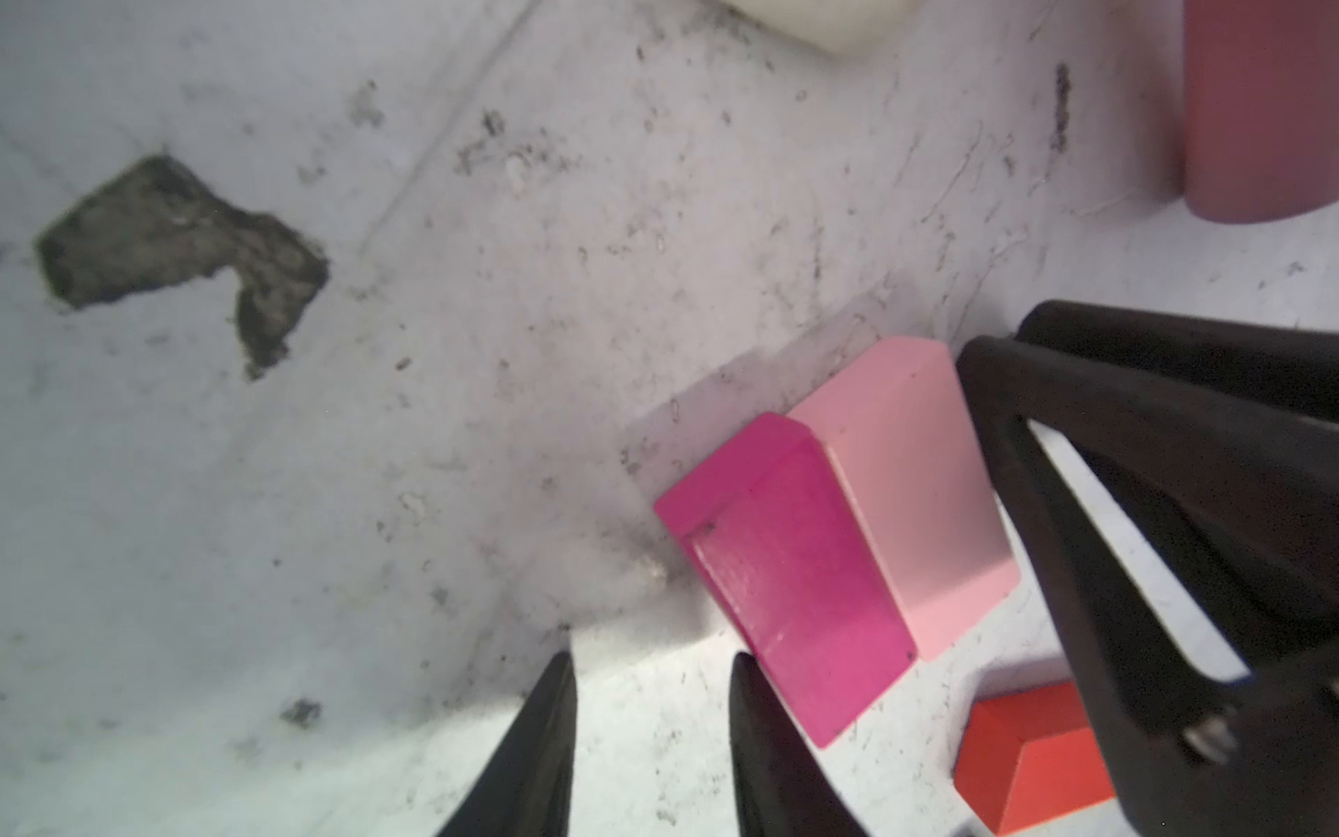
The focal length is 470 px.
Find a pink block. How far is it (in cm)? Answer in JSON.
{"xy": [760, 521], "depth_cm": 8.2}
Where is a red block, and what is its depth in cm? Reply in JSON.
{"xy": [1029, 774], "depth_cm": 12.7}
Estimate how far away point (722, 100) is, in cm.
7.8
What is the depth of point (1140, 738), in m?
0.074
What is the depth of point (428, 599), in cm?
8.6
